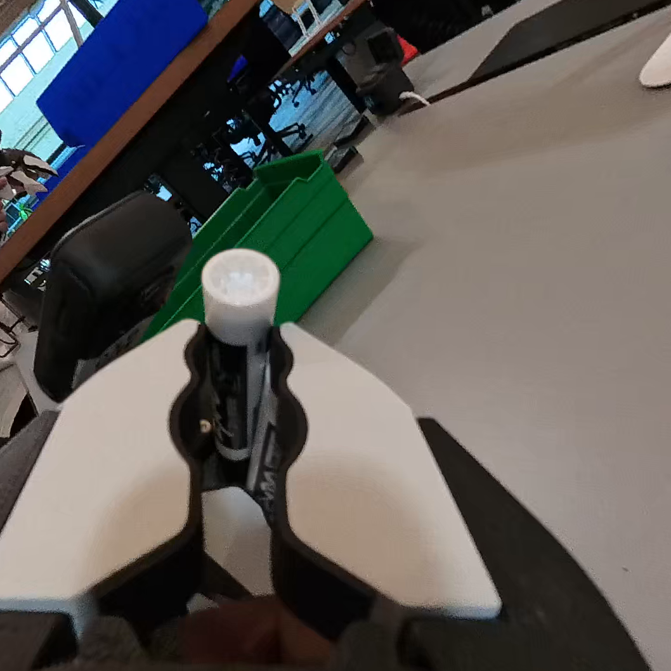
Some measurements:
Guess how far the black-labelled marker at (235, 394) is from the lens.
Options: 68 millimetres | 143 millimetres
143 millimetres

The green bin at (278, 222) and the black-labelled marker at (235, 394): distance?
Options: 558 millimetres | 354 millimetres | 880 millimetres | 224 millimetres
354 millimetres

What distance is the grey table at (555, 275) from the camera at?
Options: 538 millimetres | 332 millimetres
332 millimetres

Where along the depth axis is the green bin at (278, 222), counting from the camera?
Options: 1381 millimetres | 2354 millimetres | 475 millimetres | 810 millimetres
475 millimetres

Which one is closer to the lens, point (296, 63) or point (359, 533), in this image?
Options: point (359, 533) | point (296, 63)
point (359, 533)

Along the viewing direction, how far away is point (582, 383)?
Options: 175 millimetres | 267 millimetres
267 millimetres

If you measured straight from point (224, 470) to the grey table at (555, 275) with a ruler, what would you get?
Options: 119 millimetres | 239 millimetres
239 millimetres

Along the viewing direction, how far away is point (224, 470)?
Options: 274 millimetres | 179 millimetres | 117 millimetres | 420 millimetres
179 millimetres

